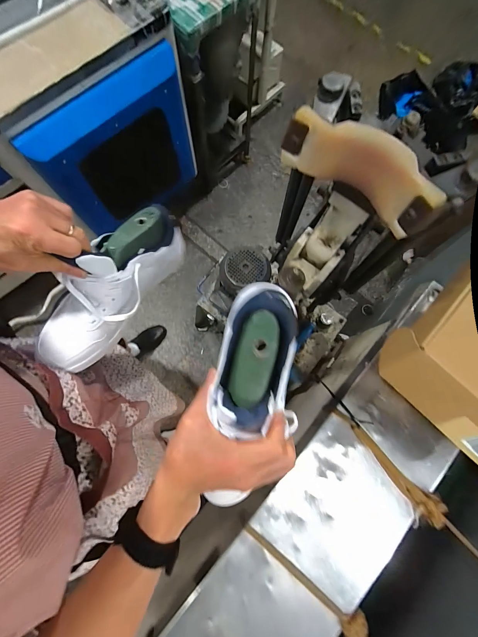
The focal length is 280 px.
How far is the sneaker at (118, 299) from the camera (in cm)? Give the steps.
Opposite edges: (167, 211), (44, 363)
Physical size across the view ≈ 27.8 cm
Size in pixels = √((167 - 44)² + (363 - 211)²) = 196 px
Depth = focal length × physical size / size in pixels = 280 × 27.8 / 196 = 39.7 cm
